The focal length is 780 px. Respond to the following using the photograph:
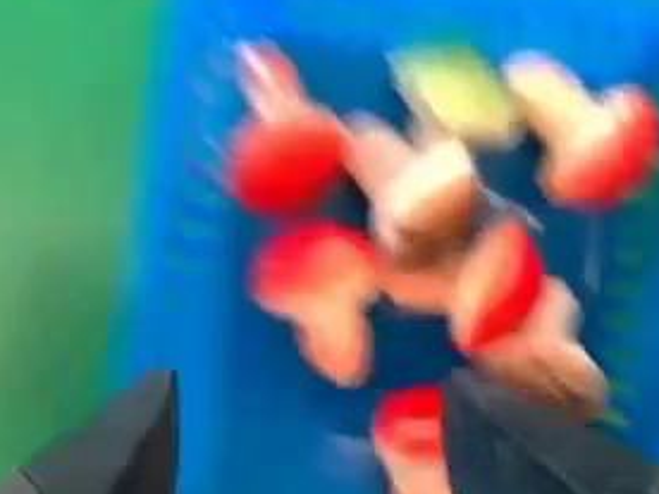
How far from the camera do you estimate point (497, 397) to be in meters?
0.10

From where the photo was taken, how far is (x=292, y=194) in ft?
0.54

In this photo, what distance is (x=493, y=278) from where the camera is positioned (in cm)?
16.1

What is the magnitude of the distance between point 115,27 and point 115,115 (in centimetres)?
2.1

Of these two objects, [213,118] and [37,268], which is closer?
[213,118]

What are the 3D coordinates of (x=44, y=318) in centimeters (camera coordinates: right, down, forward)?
(-6.9, 1.7, 18.1)

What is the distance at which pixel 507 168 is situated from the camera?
18.7 centimetres

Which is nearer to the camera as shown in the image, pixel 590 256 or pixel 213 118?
pixel 213 118

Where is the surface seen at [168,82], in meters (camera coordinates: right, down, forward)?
(-0.027, -0.027, 0.127)

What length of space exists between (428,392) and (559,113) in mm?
67

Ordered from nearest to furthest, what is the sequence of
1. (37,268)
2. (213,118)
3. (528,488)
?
(528,488), (213,118), (37,268)

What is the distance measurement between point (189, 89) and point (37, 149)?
2.64 inches

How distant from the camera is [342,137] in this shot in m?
0.17

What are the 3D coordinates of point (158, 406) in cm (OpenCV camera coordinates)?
(-2.0, 1.9, 9.0)

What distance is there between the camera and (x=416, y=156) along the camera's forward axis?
0.553 feet

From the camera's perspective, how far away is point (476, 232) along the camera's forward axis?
0.542ft

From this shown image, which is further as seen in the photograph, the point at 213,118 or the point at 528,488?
the point at 213,118

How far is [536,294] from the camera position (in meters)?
0.16

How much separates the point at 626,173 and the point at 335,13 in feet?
0.23

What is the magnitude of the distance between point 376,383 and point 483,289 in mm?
40

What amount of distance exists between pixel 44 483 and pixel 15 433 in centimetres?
12.3

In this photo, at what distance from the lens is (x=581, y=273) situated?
0.19m

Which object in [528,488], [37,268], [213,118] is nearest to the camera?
[528,488]
